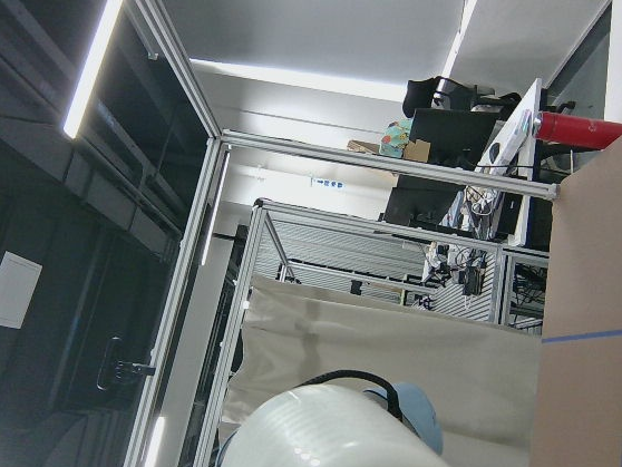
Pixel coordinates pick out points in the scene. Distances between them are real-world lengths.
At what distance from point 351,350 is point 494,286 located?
57.0 centimetres

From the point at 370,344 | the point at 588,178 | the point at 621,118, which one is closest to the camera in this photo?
the point at 588,178

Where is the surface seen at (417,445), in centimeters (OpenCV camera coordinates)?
(4.6, 9.2, 22.3)

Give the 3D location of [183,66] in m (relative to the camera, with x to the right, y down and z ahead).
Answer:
(-0.265, -0.347, 1.071)

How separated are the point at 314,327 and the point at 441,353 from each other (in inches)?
17.98

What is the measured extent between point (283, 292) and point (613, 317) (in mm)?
1160

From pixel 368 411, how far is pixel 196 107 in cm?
111.3

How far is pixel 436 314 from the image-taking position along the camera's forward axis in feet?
6.04

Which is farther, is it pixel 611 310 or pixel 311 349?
pixel 311 349

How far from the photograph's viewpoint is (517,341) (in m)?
1.79

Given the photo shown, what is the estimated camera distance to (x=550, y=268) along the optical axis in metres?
1.30

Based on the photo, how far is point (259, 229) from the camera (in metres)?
2.02

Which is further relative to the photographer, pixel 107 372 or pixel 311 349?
pixel 311 349

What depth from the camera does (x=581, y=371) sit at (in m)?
1.03

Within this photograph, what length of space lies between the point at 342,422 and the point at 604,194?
1.04 meters

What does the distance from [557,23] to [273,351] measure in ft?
9.59

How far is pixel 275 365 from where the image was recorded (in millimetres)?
1867

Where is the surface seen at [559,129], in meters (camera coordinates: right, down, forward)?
(0.565, -0.236, 1.185)

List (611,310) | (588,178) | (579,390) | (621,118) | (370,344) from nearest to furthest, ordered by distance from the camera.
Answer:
(611,310)
(579,390)
(588,178)
(621,118)
(370,344)

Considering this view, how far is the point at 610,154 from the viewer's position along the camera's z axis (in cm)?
108.4

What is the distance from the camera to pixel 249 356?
6.094ft

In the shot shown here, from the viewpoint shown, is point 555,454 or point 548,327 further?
point 548,327

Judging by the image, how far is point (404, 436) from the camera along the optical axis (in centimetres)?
22.6
